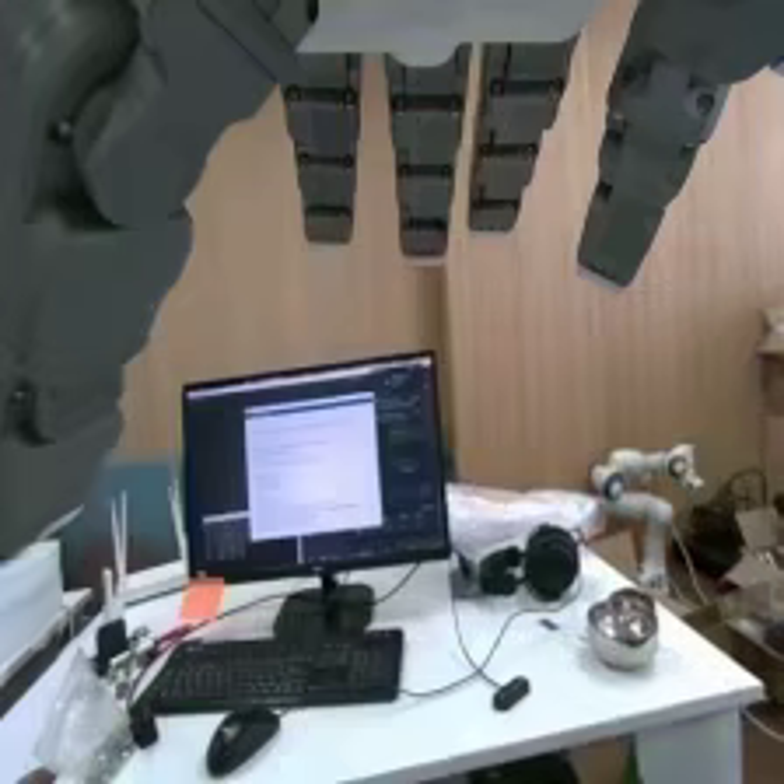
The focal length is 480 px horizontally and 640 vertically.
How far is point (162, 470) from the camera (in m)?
2.311
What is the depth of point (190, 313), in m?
2.506
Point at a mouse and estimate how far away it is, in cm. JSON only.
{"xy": [239, 736], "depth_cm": 66.9}
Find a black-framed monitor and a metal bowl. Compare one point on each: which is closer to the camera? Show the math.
Black-framed monitor: pixel (323, 470), depth ~ 99.6 cm
Metal bowl: pixel (624, 628), depth ~ 77.9 cm
Comparison: 77.9 < 99.6
Answer: metal bowl
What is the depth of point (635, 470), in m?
2.570
